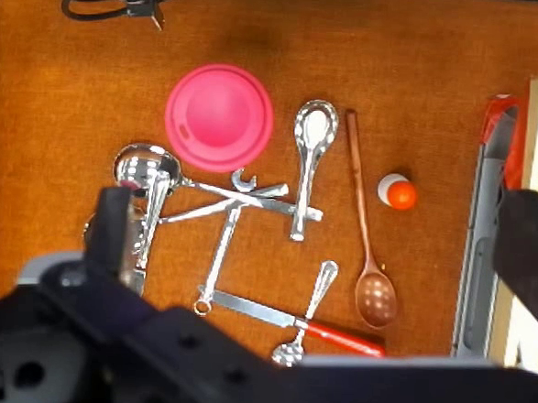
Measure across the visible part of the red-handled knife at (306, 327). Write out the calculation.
True size ~ 19.3 cm
Edge pixels: (212, 295), (384, 354)
Apparent size = sqrt((384 - 212)**2 + (354 - 295)**2) = 182 px
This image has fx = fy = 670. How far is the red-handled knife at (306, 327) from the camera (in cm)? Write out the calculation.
Depth = focal length * true size / apparent size = 670 * 19.3 / 182 = 71.0 cm
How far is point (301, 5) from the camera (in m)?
0.78
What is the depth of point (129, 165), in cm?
74.1
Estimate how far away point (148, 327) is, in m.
0.10
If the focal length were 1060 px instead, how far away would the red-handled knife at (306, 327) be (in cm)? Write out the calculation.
Depth = focal length * true size / apparent size = 1060 * 19.3 / 182 = 112.4 cm
